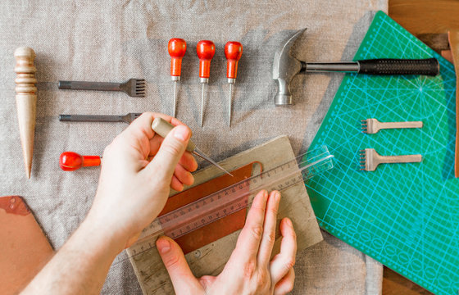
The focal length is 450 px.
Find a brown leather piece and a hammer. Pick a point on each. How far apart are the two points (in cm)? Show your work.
Brown leather piece: pixel (217, 224), depth ≈ 61.2 cm
Hammer: pixel (358, 66), depth ≈ 63.3 cm
Difference in the image plane ≈ 29.4 cm
Depth difference = 63.3 - 61.2 = 2.1 cm
Distance = √(difference in the image plane² + depth difference²) = √(29.4² + 2.1²) = 29.5 cm
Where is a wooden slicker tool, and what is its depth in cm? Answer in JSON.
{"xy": [25, 101], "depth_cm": 58.3}
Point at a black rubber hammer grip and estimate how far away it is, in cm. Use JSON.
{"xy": [399, 66], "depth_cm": 63.6}
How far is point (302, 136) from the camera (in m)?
0.647
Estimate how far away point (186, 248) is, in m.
0.606
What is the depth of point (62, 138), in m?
0.606
